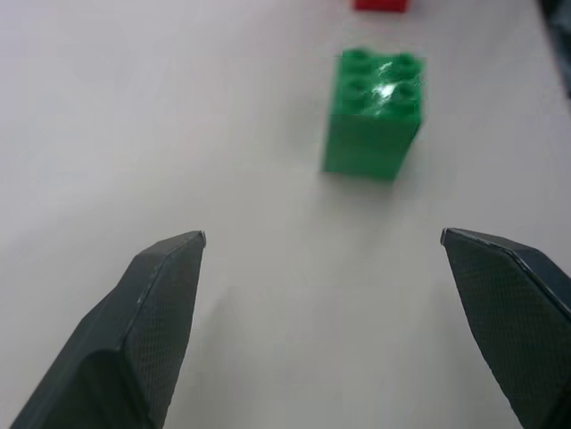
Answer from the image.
Measure the width of the green cube from the image.
3.1 centimeters.
From this vantage point, how far off is the green cube?
12.1 centimeters.
What length does the green cube have?
4.7 centimeters.
